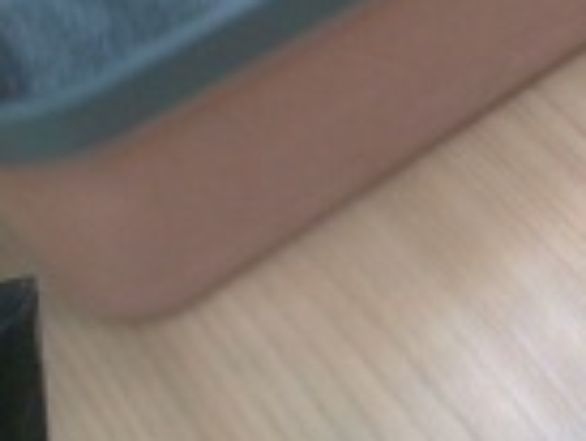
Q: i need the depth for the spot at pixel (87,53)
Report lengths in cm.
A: 23.8 cm.
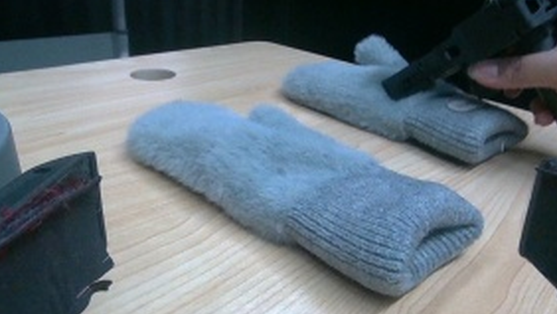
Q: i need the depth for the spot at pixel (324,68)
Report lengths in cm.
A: 41.6 cm.
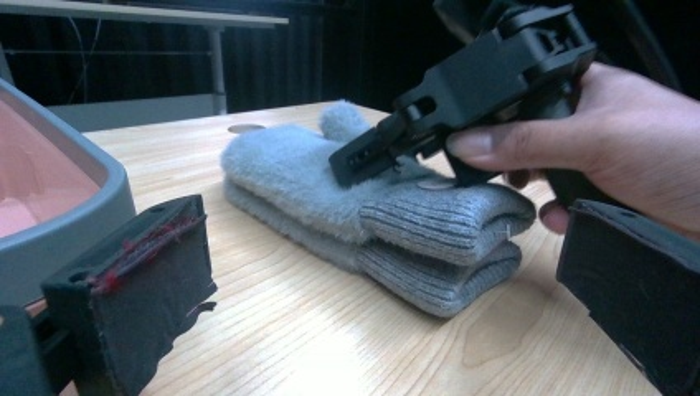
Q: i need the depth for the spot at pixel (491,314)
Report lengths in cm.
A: 19.2 cm.
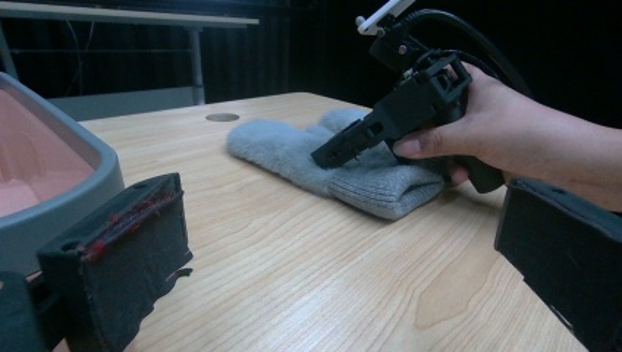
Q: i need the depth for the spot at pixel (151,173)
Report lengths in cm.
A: 30.0 cm.
